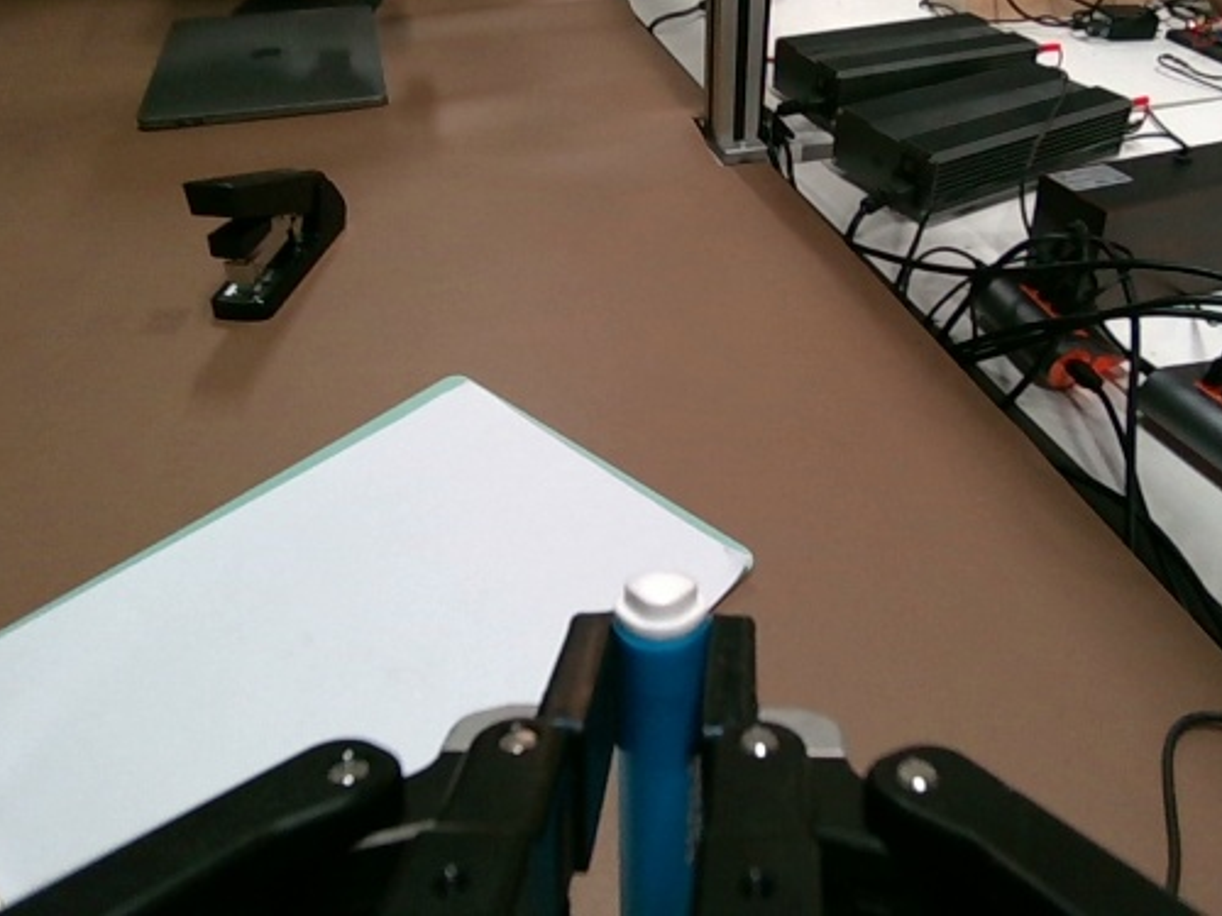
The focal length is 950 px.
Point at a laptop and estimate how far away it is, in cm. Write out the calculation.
Location: (243, 67)
Edge pixels: (153, 75), (379, 55)
Size in the image = √((379 − 153)² + (75 − 55)²) = 227 px
True size ≈ 21.4 cm
Depth = focal length × true size / size in the image = 950 × 21.4 / 227 = 89.6 cm
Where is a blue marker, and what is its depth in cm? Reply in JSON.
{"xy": [661, 616], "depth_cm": 14.9}
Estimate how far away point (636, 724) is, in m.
0.150
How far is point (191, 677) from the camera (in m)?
0.379
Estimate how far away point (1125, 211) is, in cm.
59.7
